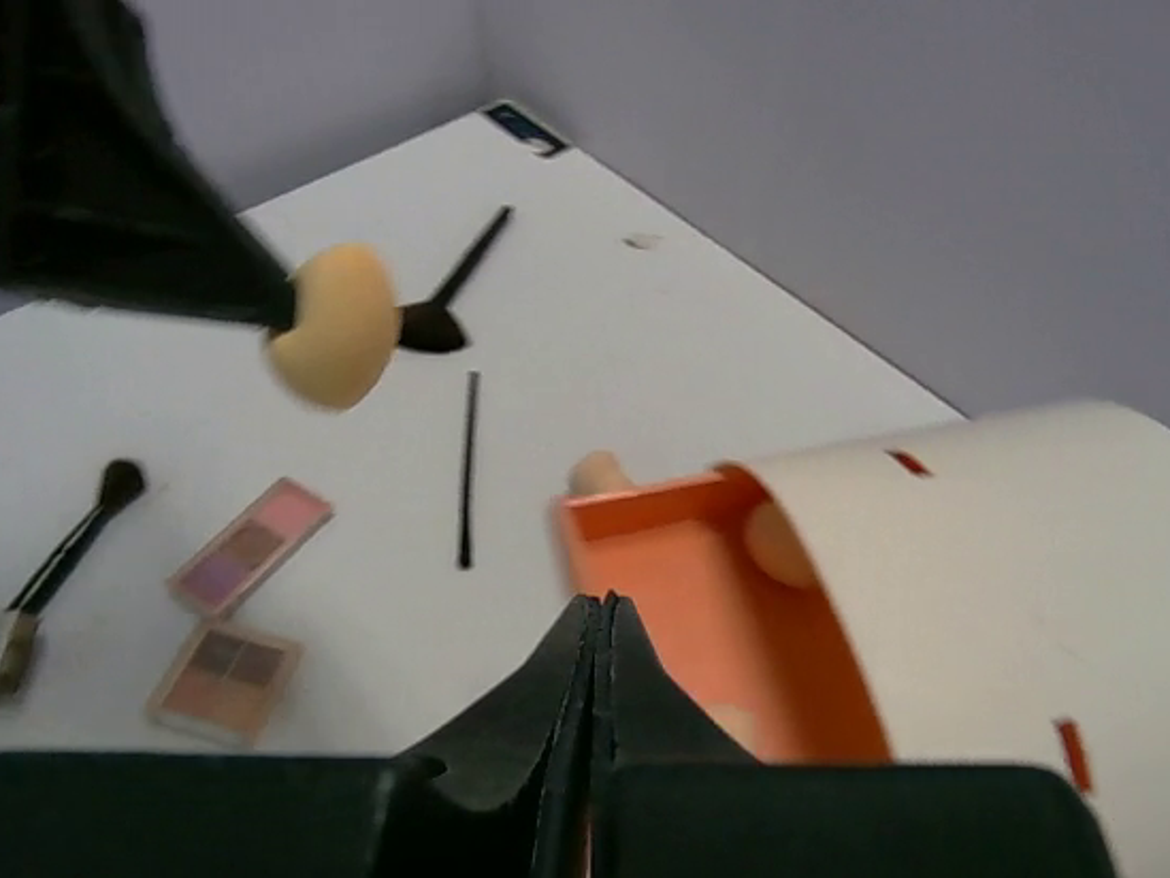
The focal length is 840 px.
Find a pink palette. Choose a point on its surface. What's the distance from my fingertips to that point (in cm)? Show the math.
Where the fingertips would meet: pixel (602, 617), depth ≈ 14.9 cm
Pink palette: pixel (218, 580), depth ≈ 53.8 cm
Ahead = object depth − fingertip depth = 53.8 − 14.9 = 38.9 cm
Right of the fingertips ≈ -26.6 cm
Down from the fingertips ≈ 2.0 cm
Straight-line distance = √(ahead² + right² + down²) = √(38.9² + (-26.6)² + 2.0²) = 47.2 cm
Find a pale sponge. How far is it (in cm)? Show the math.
Location: (331, 356)
Edges: (309, 401), (370, 249)
Span in the image = √((370 − 309)² + (401 − 249)²) = 164 px
Real span ≈ 5.1 cm
Depth = focal length × real span / span in the image = 840 × 5.1 / 164 = 26.1 cm
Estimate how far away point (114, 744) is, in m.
0.479
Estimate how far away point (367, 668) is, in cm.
51.2
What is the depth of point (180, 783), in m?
0.033
